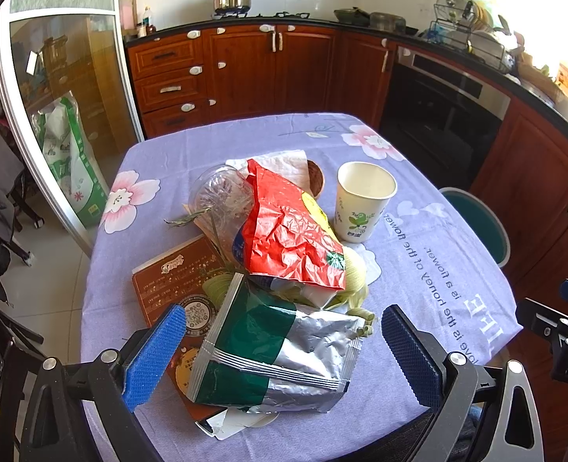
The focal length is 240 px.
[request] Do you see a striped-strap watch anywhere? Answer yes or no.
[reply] no
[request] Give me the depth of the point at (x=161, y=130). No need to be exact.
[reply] The distance from the camera to the point at (x=161, y=130) is 50 in.
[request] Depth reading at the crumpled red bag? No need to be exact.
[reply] In camera coordinates, the crumpled red bag has a depth of 7 in.
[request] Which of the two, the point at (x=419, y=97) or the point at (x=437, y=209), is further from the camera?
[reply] Out of the point at (x=419, y=97) and the point at (x=437, y=209), the one further from the camera is the point at (x=419, y=97).
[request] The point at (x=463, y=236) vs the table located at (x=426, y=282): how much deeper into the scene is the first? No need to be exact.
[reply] From the camera, the point at (x=463, y=236) is more distant than the table located at (x=426, y=282) by 2 in.
